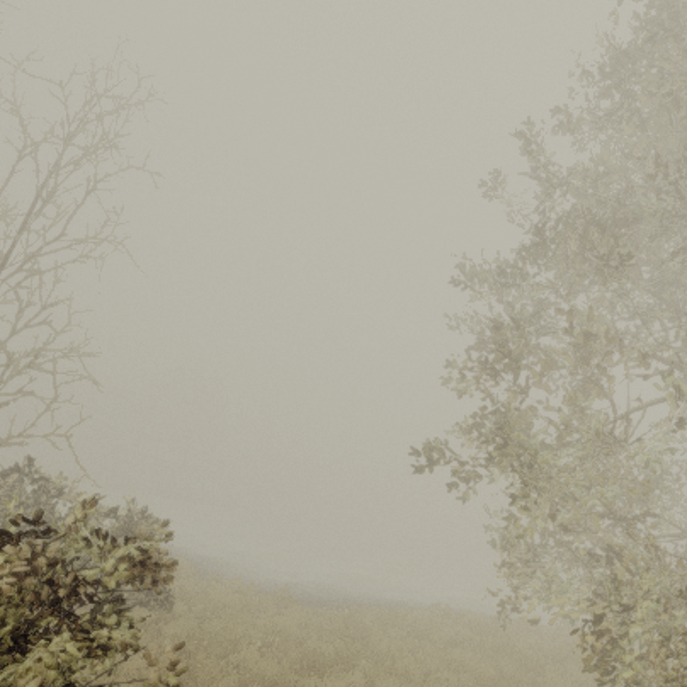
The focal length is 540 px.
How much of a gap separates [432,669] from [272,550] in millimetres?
21163

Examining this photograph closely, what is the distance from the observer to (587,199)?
11460 mm

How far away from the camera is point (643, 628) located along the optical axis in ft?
21.6

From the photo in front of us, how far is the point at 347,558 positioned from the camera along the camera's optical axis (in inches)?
1314

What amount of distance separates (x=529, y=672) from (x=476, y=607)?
1026cm

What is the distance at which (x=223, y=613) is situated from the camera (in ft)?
38.9

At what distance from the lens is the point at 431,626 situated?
13723 mm

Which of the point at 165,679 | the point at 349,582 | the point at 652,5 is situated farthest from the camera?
the point at 349,582

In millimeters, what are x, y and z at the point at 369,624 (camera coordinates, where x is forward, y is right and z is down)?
(13038, 664, 6950)

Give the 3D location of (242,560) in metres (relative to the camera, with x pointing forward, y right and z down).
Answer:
(23.56, -4.38, 9.55)

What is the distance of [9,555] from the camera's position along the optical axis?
4483mm

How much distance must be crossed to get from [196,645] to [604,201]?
35.5 feet

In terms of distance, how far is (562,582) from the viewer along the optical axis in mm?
10327

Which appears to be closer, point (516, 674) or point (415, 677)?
point (415, 677)

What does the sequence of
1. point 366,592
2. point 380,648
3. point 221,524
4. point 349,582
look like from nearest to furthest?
1. point 380,648
2. point 366,592
3. point 349,582
4. point 221,524

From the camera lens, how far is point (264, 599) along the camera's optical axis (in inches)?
587

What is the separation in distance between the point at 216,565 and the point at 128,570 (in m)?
17.4

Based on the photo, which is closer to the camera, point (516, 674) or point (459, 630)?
point (516, 674)

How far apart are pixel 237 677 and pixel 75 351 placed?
692cm

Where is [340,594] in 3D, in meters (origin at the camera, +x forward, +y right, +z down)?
(19.28, -0.07, 9.12)

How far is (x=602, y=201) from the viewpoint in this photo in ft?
33.1

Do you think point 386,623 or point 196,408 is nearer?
point 386,623
